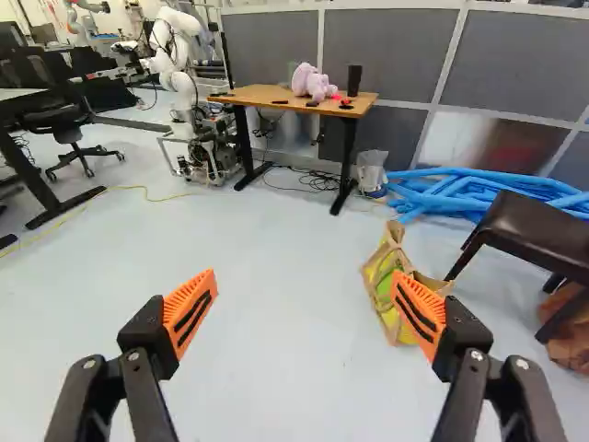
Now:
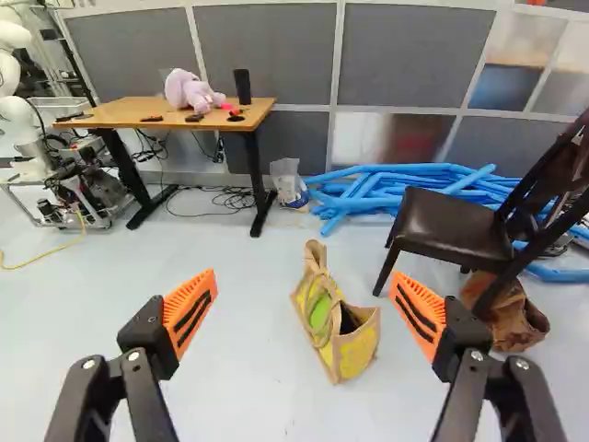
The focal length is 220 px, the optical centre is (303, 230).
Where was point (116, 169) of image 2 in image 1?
[233, 143]
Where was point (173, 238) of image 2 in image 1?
[266, 203]
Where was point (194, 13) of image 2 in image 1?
[325, 15]
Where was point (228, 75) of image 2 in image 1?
[344, 69]
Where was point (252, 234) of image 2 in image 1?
[331, 212]
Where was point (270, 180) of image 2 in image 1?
[355, 169]
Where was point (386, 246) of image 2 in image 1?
[462, 248]
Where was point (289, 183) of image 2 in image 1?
[372, 174]
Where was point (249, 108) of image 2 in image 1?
[356, 100]
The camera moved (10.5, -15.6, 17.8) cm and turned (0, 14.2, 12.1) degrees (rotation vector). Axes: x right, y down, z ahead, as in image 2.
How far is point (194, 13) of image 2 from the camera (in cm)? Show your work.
Match in image 1: (325, 15)
Lens distortion: too large to triangulate
Depth by eye ~ 112.5 cm
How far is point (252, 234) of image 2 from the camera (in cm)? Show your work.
Match in image 1: (331, 212)
Lens distortion: small
With the camera's turn undone = (331, 212) rotated by (0, -14.2, -12.1) degrees = (272, 212)
Disparity in y = 212 - 234 = -22 px
Pixels from centre = 212 - 230 = -18 px
Depth = (focal length * move down - pixels from centre * move ahead) / disparity = (220 * (-15.6) - (-18) * 17.8) / (-22) = (-3432 - (-320.4)) / (-22) = -3111.6 / (-22) = 141.4 cm
